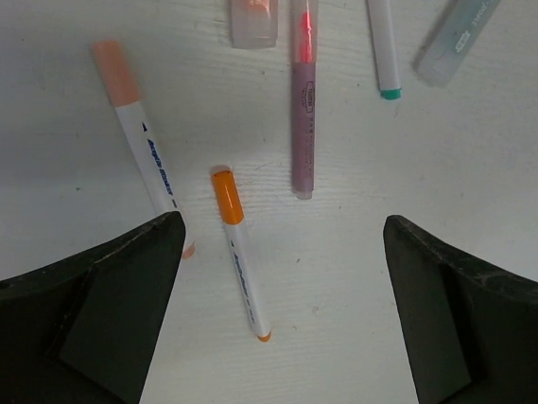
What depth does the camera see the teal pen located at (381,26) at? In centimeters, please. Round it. The teal pen located at (381,26) sits about 21cm away.
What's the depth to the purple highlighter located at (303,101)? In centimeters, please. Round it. The camera is 21cm from the purple highlighter located at (303,101).
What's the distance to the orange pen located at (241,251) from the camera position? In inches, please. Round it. The camera is 9in from the orange pen located at (241,251).
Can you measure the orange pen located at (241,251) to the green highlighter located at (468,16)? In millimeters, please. approx 196mm
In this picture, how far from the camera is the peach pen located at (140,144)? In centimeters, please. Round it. It's 19cm away.
